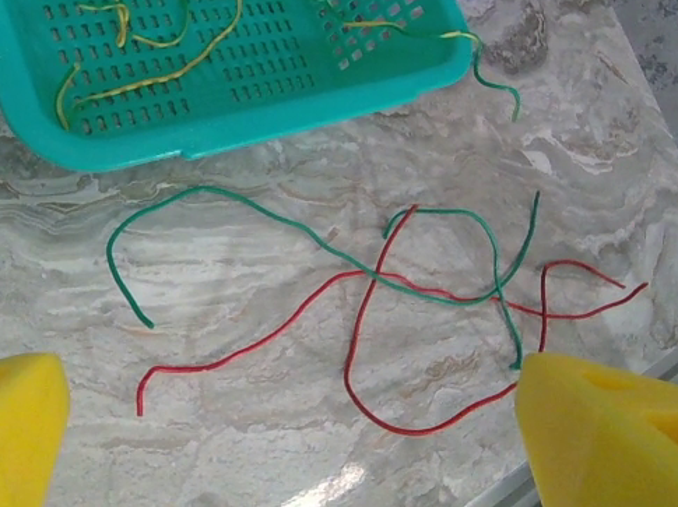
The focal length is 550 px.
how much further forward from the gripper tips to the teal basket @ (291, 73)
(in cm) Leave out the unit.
31.9
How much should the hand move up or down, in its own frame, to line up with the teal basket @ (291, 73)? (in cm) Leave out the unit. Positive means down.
3.0
